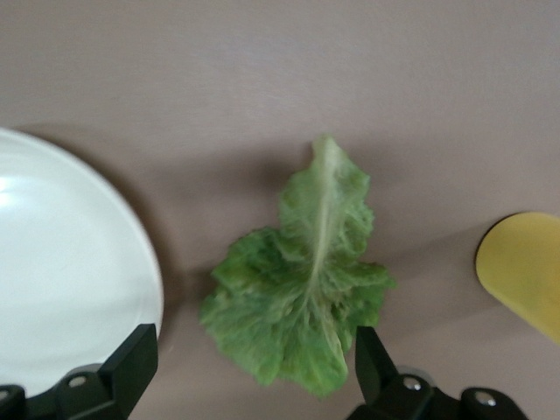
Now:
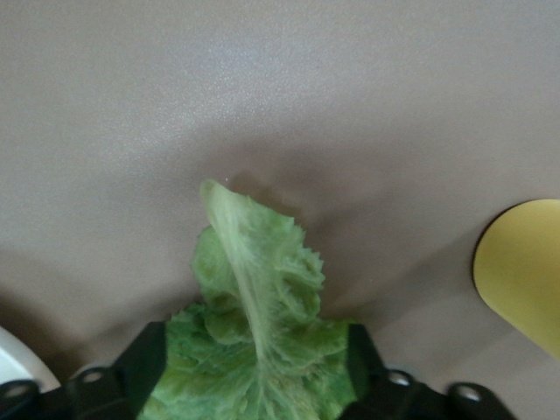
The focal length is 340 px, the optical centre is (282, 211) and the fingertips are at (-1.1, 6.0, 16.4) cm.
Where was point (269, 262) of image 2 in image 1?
[343, 204]
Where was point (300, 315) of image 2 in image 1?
[350, 251]
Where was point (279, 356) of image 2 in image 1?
[328, 277]
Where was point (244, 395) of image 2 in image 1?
[292, 302]
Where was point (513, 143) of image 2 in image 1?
[530, 166]
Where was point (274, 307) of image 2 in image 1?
[334, 240]
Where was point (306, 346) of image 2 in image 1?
[349, 275]
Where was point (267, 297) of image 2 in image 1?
[333, 230]
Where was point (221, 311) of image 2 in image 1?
[290, 236]
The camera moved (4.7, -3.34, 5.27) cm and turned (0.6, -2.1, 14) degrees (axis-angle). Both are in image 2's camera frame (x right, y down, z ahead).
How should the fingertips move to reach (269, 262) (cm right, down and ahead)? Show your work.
Same point in image 1: (343, 204)
Lens distortion: small
Corrected for the turn = (343, 204) rotated by (-0.6, 2.1, -14) degrees = (353, 191)
Disparity in x = 353 − 269 = 84 px
Pixels from centre = 353 − 282 = 71 px
Depth = (focal length × move right − pixels from centre × move ahead) ÷ disparity = (340 × 4.7 − 71 × 5.27) ÷ 84 = (1598 − 374.17) ÷ 84 = 1223.83 ÷ 84 = 14.6 cm
Right of the camera = (x − centre x) × depth ÷ focal length = (269 − 282) × 14.6 ÷ 340 = -0.6 cm
Down from the camera = (y − centre y) × depth ÷ focal length = (262 − 211) × 14.6 ÷ 340 = 2.2 cm
Offset = (right, down, depth) − fingertips = (-0.6, 2.2, 14.6) − (-1.1, 6.0, 16.4) = (0.5, -3.8, -1.8) cm
If I closed now, would that point be between the fingertips? no
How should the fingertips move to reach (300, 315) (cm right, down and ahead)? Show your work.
Same point in image 1: (350, 251)
Lens distortion: small
Corrected for the turn = (350, 251) rotated by (-0.6, 2.1, -14) degrees = (371, 236)
Disparity in y = 236 − 315 = -79 px
Pixels from centre = 236 − 211 = 25 px
Depth = (focal length × move down − pixels from centre × move ahead) ÷ disparity = (340 × (-3.34) − 25 × 5.27) ÷ (-79) = (-1135.6 − 131.75) ÷ (-79) = -1267.35 ÷ (-79) = 16.0 cm
Right of the camera = (x − centre x) × depth ÷ focal length = (300 − 282) × 16.0 ÷ 340 = 0.8 cm
Down from the camera = (y − centre y) × depth ÷ focal length = (315 − 211) × 16.0 ÷ 340 = 4.9 cm
Offset = (right, down, depth) − fingertips = (0.8, 4.9, 16.0) − (-1.1, 6.0, 16.4) = (1.9, -1.1, -0.4) cm
If I closed now, would that point be between the fingertips? maybe
